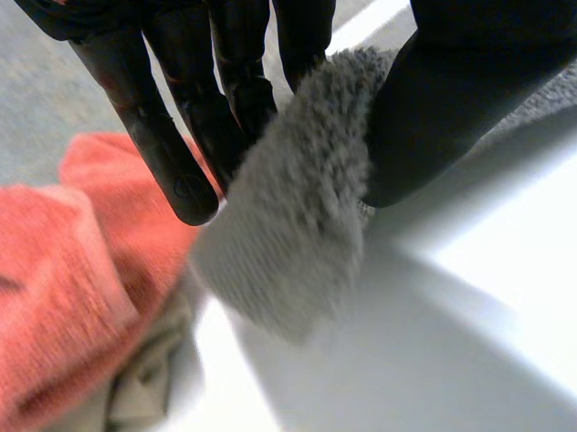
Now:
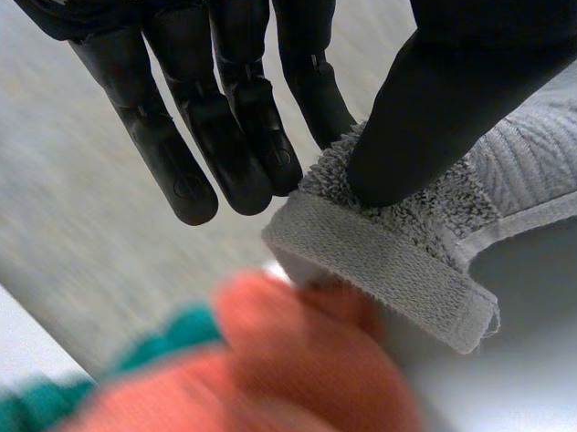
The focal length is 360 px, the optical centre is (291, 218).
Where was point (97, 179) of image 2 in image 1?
out of view
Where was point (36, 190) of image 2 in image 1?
out of view
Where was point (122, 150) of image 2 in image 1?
out of view
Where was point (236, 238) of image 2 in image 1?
[105, 122]
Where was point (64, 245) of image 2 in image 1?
out of view
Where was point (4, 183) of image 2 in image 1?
out of view
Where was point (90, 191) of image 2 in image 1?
out of view
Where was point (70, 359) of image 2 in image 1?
out of view
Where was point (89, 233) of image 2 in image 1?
out of view
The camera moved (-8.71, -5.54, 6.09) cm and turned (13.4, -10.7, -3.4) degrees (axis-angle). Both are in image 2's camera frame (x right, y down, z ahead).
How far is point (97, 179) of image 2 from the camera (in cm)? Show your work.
Same point in image 1: out of view, so can't triangulate
Depth ≈ 50.2 cm
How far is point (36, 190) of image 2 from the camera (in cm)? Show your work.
Same point in image 1: out of view, so can't triangulate
Depth ≈ 49.0 cm
